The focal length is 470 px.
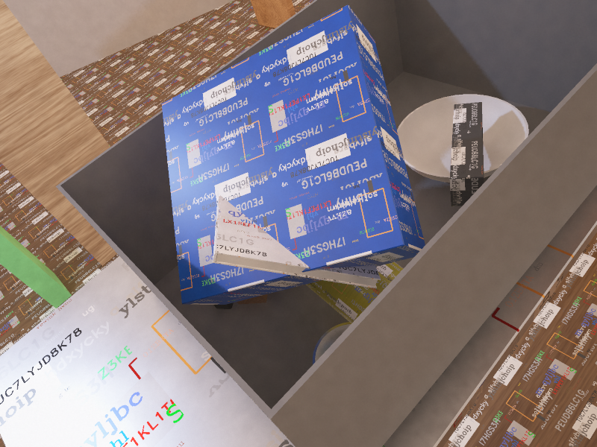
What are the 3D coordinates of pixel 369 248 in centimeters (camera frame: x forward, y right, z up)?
(39.4, 5.9, -2.1)

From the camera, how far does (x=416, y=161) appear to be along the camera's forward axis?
706 millimetres

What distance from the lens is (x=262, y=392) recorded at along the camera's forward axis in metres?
0.550

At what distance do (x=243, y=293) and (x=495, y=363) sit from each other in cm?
27.7

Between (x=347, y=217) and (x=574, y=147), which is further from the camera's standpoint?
(x=574, y=147)

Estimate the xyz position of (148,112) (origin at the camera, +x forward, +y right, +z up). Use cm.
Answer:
(275.8, -87.4, 64.4)

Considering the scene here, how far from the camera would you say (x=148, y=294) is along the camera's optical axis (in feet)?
2.305

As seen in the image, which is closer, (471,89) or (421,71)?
(471,89)

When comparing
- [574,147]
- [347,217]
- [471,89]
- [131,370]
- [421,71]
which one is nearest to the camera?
[347,217]

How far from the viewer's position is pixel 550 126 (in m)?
0.413

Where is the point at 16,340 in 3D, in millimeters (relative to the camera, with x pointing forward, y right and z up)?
(1862, -1109, -461)

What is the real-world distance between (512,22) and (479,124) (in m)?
0.166

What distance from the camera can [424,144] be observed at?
0.731 metres

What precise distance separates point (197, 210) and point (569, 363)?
118.6 centimetres

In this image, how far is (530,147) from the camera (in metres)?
0.403

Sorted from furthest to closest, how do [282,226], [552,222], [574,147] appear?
1. [552,222]
2. [574,147]
3. [282,226]

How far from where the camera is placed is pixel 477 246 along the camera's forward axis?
1.374 feet

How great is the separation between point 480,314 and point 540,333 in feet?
3.178

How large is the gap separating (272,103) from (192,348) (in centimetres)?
34.0

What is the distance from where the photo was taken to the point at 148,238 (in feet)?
2.179

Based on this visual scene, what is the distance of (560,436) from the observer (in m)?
1.155

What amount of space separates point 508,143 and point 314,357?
41.1 centimetres

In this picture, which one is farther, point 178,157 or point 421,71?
point 421,71
